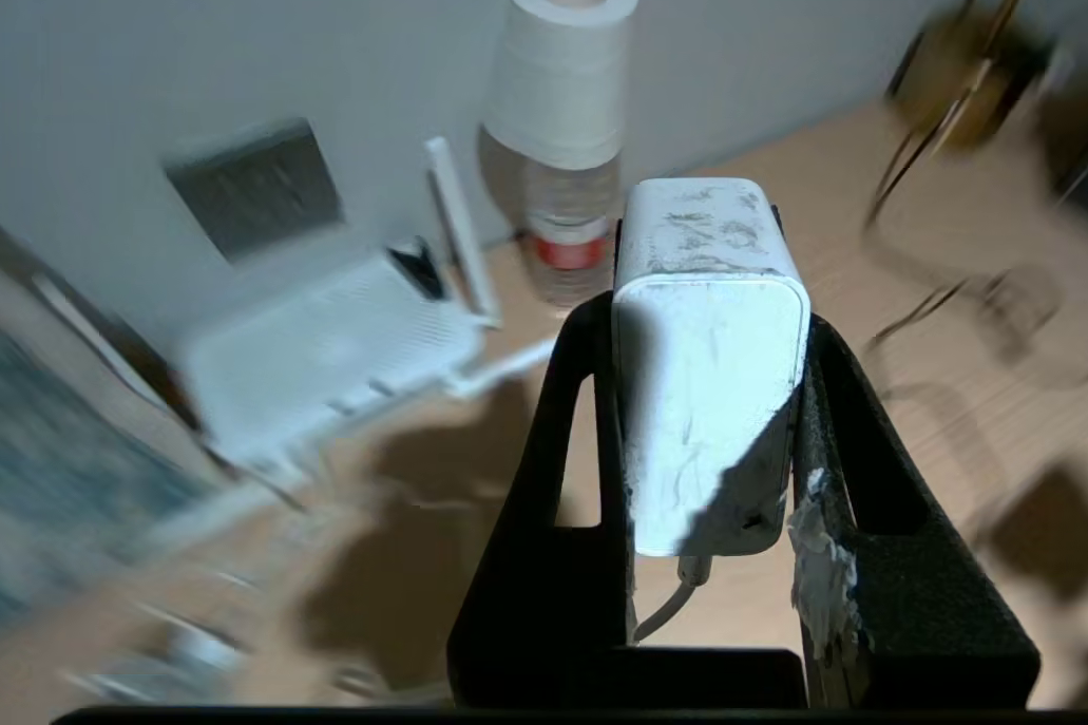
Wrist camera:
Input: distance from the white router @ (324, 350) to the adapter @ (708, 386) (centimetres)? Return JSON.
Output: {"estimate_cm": 50.7}
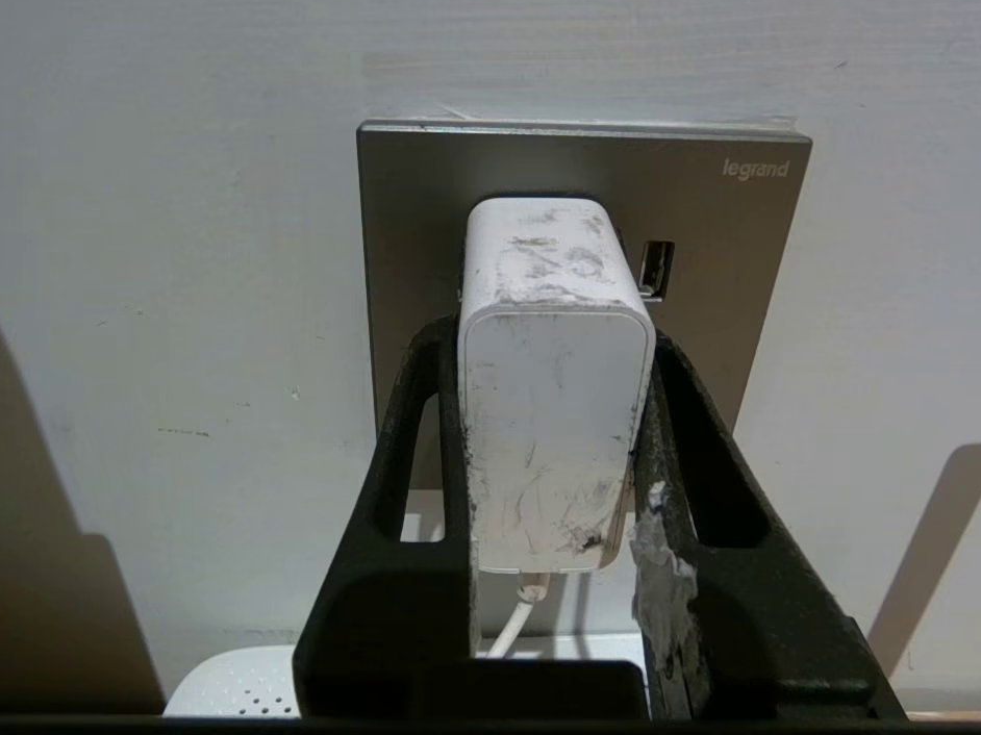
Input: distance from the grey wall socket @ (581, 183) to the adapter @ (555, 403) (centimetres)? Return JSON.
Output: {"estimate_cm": 5.0}
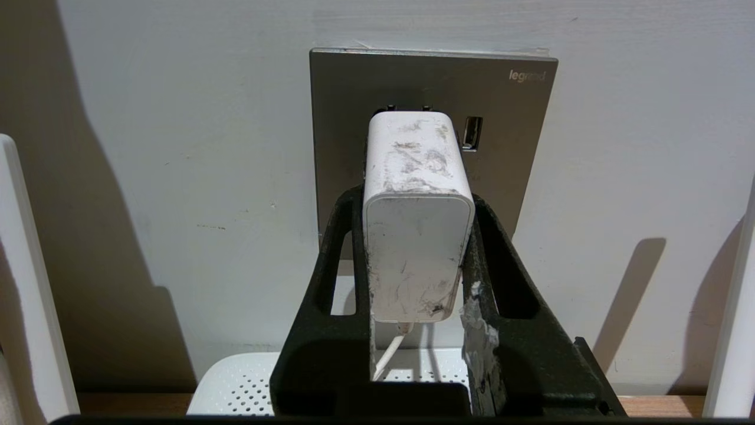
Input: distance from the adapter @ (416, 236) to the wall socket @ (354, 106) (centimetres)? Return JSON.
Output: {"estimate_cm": 6.0}
